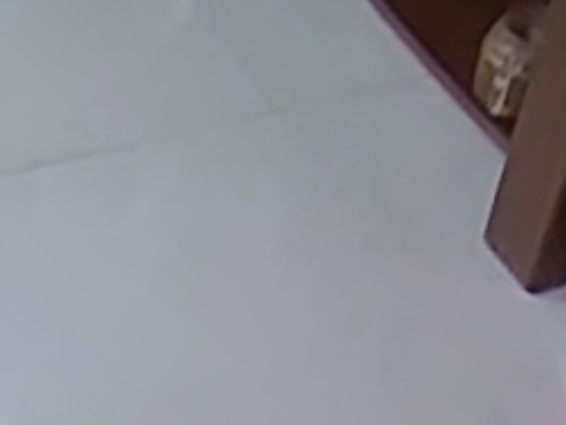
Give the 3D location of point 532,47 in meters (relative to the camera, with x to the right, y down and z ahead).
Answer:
(0.231, -0.154, 1.381)

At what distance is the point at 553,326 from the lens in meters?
1.346

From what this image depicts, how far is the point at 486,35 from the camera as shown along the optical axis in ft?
4.537

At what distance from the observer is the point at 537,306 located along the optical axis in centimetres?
134.3

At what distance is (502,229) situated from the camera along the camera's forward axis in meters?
1.604

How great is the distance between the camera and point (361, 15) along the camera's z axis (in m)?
1.501

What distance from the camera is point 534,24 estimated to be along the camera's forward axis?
136.4cm

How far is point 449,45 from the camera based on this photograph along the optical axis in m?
1.406

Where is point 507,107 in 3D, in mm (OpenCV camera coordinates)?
(213, -101, 1422)

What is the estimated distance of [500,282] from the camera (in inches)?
52.68

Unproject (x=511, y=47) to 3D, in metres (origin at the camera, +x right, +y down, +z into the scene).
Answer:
(0.212, -0.154, 1.382)

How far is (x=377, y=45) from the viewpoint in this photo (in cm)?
147.8
